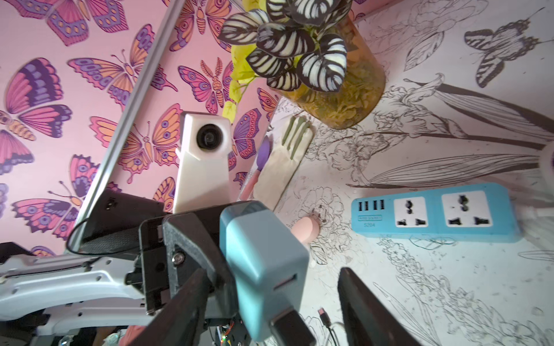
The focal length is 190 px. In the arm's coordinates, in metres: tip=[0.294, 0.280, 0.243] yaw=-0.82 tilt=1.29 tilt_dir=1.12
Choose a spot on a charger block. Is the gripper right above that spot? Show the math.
Charger block: pixel (264, 263)
Spot straight below the gripper: (273, 280)
Error right in the image: about 0.015 m (measured in the arm's xy plane; from this camera angle, the point appears left of the landing spot)
Error up in the image: about 0.003 m
Image right, in the arm's axes = (cos(yaw), sin(yaw)) = (cos(-0.82), sin(-0.82)) = (0.682, -0.731)
Image up, in the arm's axes = (-sin(yaw), cos(yaw)) = (0.731, 0.682)
Move = error right * image right + error up * image up = 0.015 * (0.682, -0.731) + 0.003 * (0.731, 0.682) = (0.012, -0.009) m
New position = tip + move = (0.294, 0.280) + (0.012, -0.009) = (0.306, 0.271) m
Distance to move = sqrt(0.012^2 + (-0.009)^2) = 0.015 m
Lined up (within 0.02 m)? 0.015 < 0.02, so yes
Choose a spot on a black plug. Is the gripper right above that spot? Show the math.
Black plug: pixel (288, 325)
Spot straight below the gripper: (273, 280)
Error right in the image: about 0.004 m
Error up in the image: about -0.016 m
Image right, in the arm's axes = (cos(yaw), sin(yaw)) = (cos(-0.82), sin(-0.82)) = (0.682, -0.731)
Image up, in the arm's axes = (-sin(yaw), cos(yaw)) = (0.731, 0.682)
Move = error right * image right + error up * image up = 0.004 * (0.682, -0.731) + (-0.016) * (0.731, 0.682) = (-0.009, -0.014) m
New position = tip + move = (0.294, 0.280) + (-0.009, -0.014) = (0.285, 0.266) m
Distance to move = sqrt((-0.009)^2 + (-0.014)^2) = 0.017 m
Lined up (within 0.02 m)? 0.017 < 0.02, so yes
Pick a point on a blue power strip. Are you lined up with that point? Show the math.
Blue power strip: pixel (434, 213)
Spot straight below the gripper: (273, 280)
Error right in the image: about 0.039 m
Error up in the image: about 0.078 m
Image right, in the arm's axes = (cos(yaw), sin(yaw)) = (cos(-0.82), sin(-0.82)) = (0.682, -0.731)
Image up, in the arm's axes = (-sin(yaw), cos(yaw)) = (0.731, 0.682)
Move = error right * image right + error up * image up = 0.039 * (0.682, -0.731) + 0.078 * (0.731, 0.682) = (0.084, 0.025) m
New position = tip + move = (0.294, 0.280) + (0.084, 0.025) = (0.378, 0.305) m
Distance to move = sqrt(0.084^2 + 0.025^2) = 0.088 m
Lined up (within 0.02 m)? 0.088 >= 0.02, so no
